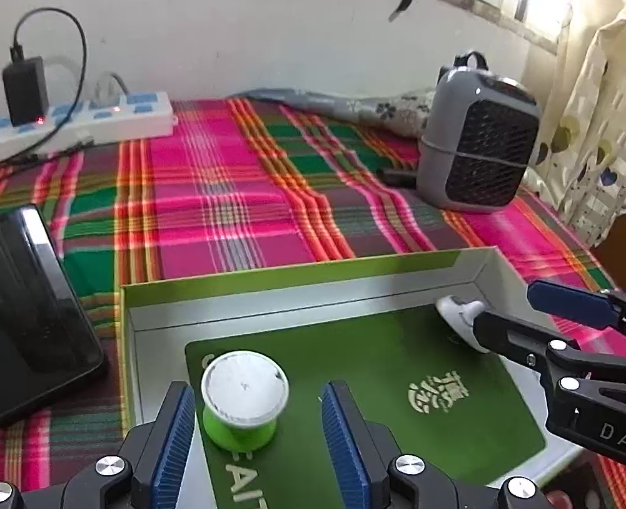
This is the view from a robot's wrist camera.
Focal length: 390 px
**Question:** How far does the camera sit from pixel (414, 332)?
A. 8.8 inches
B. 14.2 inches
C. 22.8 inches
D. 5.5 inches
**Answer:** A.

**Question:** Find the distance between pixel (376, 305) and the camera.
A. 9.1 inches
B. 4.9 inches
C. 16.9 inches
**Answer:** A.

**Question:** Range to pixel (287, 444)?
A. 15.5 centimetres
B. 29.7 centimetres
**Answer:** A.

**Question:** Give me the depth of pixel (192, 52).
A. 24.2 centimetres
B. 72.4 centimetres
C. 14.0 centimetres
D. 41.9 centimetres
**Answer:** D.

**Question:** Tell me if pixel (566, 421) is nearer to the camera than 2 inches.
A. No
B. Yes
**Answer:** A.

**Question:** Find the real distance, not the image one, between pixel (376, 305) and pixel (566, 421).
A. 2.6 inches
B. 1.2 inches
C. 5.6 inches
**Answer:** C.

